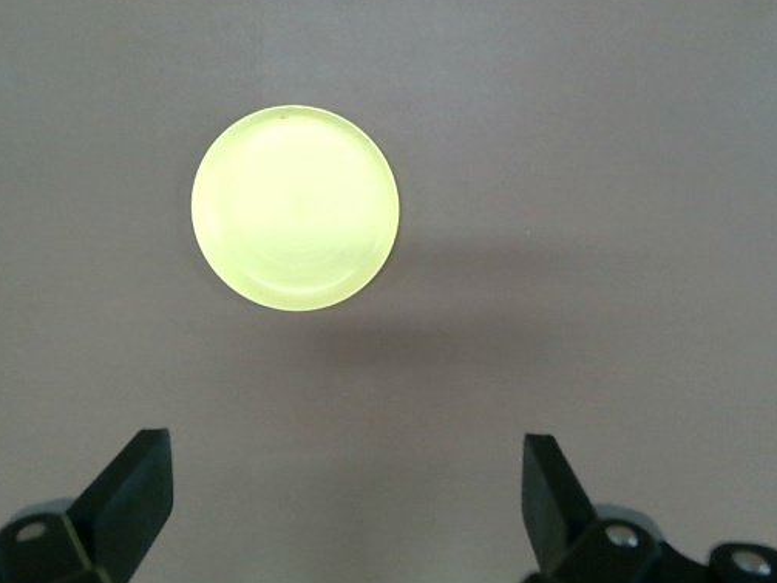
narrower than 0.084 m, the yellow plate near (292, 190)? Yes or no?
Answer: no
Estimate the camera's range to the yellow plate near (292, 190). Measure in metres. Leave out the unit.
Answer: 0.551
